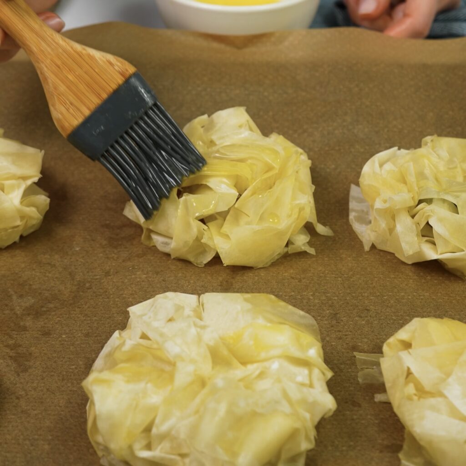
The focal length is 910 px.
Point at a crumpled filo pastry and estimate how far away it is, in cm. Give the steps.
Location: (237, 198)
Edge pixels: (144, 243), (310, 161)
Span in the image = sqrt((310 - 144)^2 + (243 - 161)^2) = 185 px
True span ≈ 8.6 cm
Distance from the camera = focal length * true span / span in the image = 910 * 8.6 / 185 = 42.3 cm
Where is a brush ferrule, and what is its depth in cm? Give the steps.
Location: (113, 117)
Edge pixels: (79, 149), (147, 83)
Span in the image = sqrt((147 - 79)^2 + (149 - 83)^2) = 95 px
True span ≈ 4.3 cm
Distance from the camera = focal length * true span / span in the image = 910 * 4.3 / 95 = 41.2 cm
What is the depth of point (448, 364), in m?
0.35
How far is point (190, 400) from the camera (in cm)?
34.4
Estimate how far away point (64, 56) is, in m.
0.41
